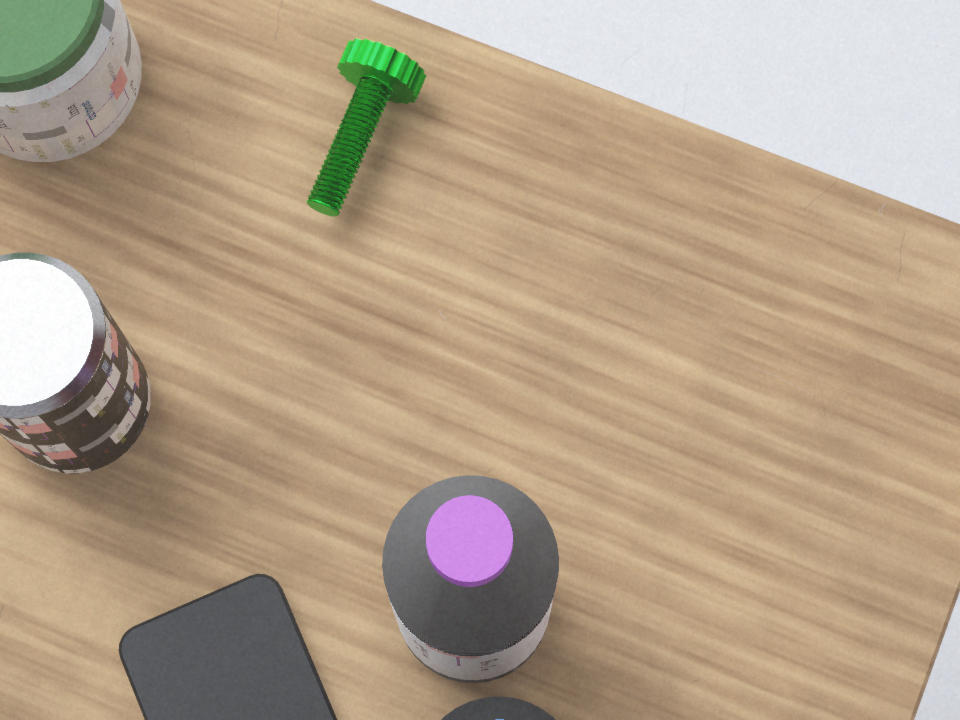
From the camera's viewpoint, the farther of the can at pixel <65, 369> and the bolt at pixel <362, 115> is the bolt.
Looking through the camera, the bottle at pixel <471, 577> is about 72.9 cm away.
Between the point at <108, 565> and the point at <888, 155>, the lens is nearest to the point at <108, 565>.
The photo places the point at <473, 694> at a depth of 90.4 cm.
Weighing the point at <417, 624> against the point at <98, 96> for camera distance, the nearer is the point at <417, 624>.
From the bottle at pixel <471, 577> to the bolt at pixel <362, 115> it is 28.2 cm.
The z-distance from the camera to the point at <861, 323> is 94.2 cm.
